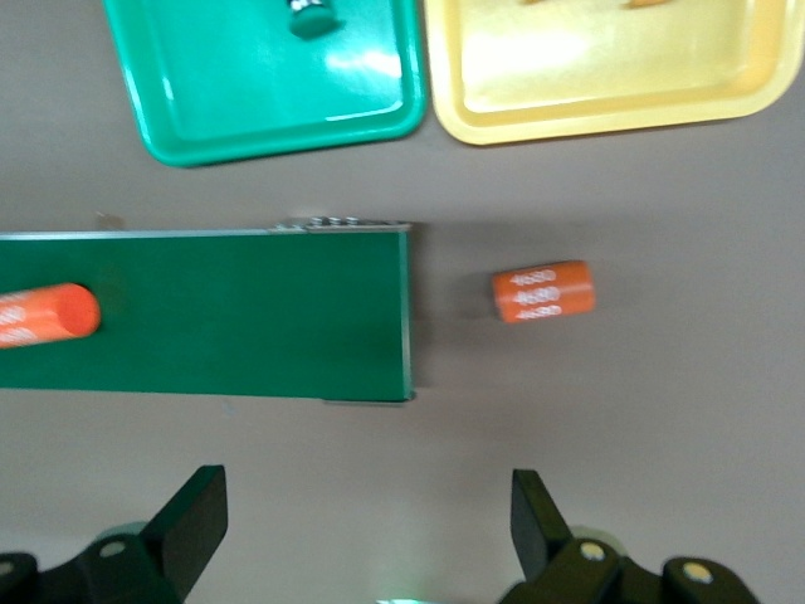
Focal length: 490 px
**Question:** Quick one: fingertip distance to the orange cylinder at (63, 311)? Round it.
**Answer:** Around 37 cm to the orange cylinder at (63, 311).

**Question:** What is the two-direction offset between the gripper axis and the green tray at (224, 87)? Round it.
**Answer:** The gripper should go 15 cm left and 22 cm up.

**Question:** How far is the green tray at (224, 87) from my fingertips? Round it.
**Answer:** Around 39 cm to the green tray at (224, 87).

